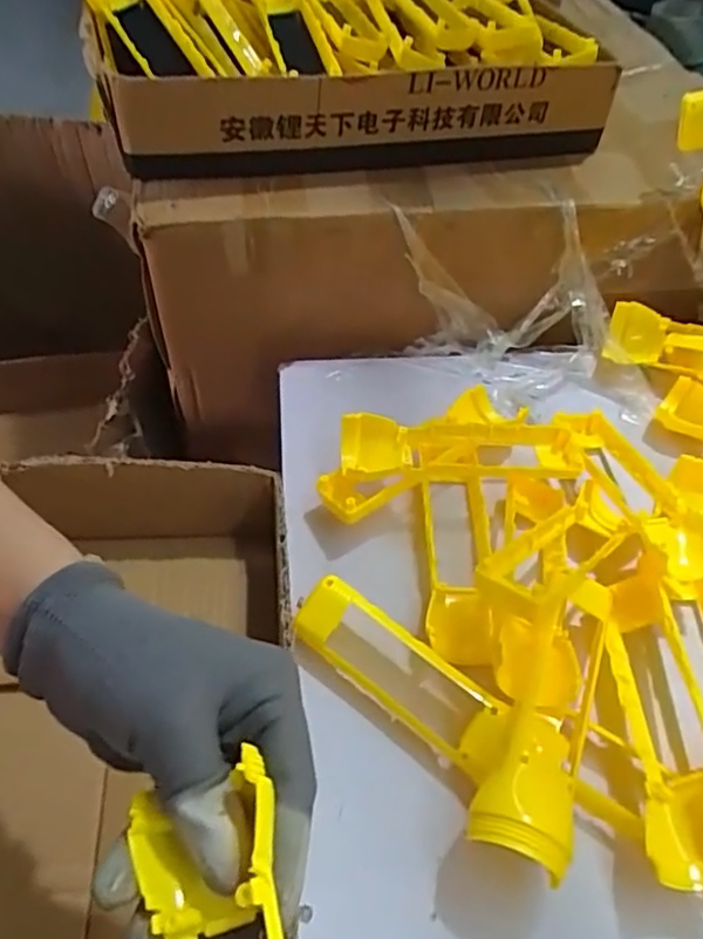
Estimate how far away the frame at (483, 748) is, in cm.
37.4
